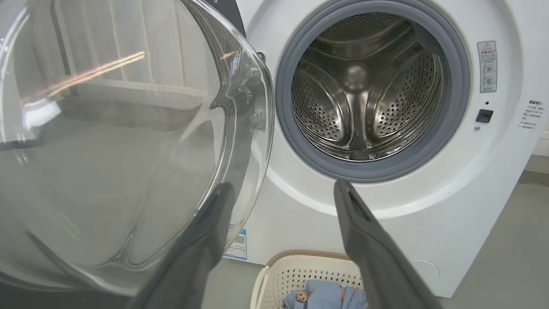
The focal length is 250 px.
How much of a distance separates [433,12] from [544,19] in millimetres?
150

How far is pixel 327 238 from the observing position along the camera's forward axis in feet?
1.830

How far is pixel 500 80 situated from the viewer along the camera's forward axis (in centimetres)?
36.4

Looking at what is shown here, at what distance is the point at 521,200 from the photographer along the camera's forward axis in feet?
3.151

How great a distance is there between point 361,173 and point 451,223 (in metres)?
0.200

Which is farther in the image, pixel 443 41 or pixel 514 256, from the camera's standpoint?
pixel 514 256

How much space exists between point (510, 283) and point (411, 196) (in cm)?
46.4

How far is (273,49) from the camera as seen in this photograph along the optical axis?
0.421 metres

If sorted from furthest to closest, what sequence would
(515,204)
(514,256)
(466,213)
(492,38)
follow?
(515,204) > (514,256) > (466,213) > (492,38)

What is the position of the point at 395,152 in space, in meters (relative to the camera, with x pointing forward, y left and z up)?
(0.481, -0.235, 0.002)

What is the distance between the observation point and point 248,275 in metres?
0.643

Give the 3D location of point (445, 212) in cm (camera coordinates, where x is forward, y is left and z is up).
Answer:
(46.8, -32.9, -11.3)

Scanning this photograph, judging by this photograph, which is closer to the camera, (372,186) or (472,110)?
(472,110)

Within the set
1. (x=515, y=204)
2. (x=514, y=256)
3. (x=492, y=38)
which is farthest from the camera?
(x=515, y=204)

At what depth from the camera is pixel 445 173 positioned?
449 mm

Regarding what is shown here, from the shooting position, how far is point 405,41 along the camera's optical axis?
628 mm

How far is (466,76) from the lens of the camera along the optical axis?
0.372 meters

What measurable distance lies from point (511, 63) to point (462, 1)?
123 mm

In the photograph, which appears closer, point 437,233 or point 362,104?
point 437,233

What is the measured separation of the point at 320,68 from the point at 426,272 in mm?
573

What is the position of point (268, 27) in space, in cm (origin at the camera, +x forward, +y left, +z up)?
(40.5, 0.9, 20.6)

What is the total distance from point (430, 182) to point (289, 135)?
0.282 metres

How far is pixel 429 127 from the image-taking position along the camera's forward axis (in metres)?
0.438
